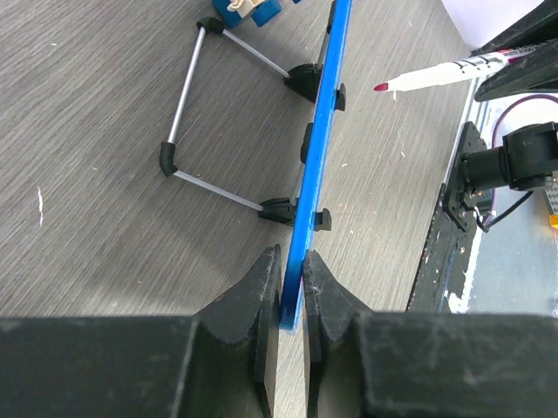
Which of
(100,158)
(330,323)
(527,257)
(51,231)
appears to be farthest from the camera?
(527,257)

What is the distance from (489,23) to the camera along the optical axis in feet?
2.27

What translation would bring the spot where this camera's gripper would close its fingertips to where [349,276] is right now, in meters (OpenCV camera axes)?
(0.073, 0.055, 0.258)

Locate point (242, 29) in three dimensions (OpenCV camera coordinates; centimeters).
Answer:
(-3.5, -17.5, 36.7)

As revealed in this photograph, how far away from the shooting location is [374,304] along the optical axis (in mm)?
426

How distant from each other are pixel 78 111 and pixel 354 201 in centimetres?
28.6

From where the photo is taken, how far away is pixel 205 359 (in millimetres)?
46

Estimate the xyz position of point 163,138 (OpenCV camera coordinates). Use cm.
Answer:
(-9.1, -5.5, 30.1)

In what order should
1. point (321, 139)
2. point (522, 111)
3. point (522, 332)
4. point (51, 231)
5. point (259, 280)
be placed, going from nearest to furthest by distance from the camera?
1. point (522, 332)
2. point (259, 280)
3. point (321, 139)
4. point (51, 231)
5. point (522, 111)

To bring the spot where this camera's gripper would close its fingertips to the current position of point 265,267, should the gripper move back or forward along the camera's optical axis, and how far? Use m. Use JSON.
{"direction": "back", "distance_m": 0.033}

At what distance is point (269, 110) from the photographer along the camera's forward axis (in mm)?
373

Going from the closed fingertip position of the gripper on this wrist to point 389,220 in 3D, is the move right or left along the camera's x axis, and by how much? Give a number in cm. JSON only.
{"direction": "right", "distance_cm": 13.4}

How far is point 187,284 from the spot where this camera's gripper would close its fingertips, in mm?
168

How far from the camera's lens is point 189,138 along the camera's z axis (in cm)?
31.5

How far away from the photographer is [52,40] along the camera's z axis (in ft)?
0.86

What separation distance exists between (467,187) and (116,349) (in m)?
0.64

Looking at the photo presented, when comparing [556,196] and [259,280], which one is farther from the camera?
[556,196]

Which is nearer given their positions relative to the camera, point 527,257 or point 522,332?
point 522,332

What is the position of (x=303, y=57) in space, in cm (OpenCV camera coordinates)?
(2.8, -16.8, 41.5)

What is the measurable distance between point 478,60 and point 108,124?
242 mm

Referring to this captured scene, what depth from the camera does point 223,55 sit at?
0.35 metres

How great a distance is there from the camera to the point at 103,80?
0.916 feet

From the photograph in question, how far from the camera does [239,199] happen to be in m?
0.33

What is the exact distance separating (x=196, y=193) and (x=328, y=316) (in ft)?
0.81

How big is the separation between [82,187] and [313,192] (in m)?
0.19

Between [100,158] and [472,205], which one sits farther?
[472,205]

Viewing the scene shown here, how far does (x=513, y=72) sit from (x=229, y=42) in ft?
0.83
